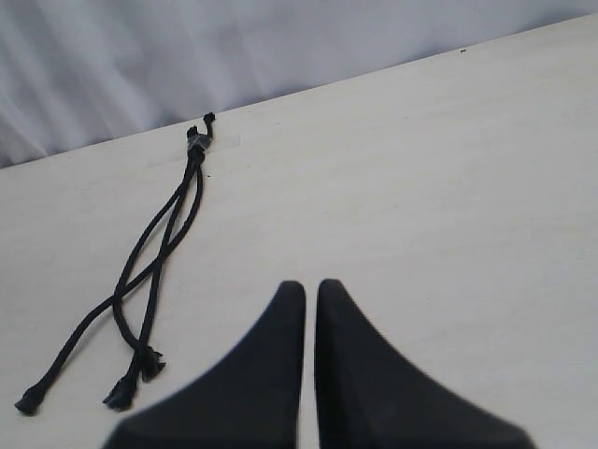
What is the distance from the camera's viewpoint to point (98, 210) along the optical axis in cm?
59.4

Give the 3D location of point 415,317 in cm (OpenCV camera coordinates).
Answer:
(8.2, 7.8, 32.5)

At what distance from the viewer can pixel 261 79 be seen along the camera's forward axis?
28.19 inches

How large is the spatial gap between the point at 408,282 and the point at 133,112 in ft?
1.91

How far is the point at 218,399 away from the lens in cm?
6.3

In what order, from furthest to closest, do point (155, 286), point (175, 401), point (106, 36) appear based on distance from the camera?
point (106, 36)
point (155, 286)
point (175, 401)

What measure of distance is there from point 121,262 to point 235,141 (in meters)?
0.24

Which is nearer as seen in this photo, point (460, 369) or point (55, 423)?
point (460, 369)

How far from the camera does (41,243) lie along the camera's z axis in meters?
0.56

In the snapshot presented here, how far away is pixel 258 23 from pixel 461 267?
1.567 ft

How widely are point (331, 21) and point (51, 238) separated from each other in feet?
1.54

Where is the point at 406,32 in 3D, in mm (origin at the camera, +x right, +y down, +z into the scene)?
(156, -249, 665)

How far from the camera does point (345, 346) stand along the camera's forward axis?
3.26 inches

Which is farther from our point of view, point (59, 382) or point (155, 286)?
point (155, 286)

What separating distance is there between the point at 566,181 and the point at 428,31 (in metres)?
0.36

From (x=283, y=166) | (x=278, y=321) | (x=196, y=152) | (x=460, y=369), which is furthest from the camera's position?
(x=196, y=152)

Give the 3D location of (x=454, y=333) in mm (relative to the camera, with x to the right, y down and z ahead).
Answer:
(103, 84, 306)

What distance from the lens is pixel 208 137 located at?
658 millimetres

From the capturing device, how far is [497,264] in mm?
341

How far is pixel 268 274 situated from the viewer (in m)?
0.40

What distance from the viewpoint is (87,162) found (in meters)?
0.74

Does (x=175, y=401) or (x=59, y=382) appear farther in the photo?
(x=59, y=382)

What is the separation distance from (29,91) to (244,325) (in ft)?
1.99
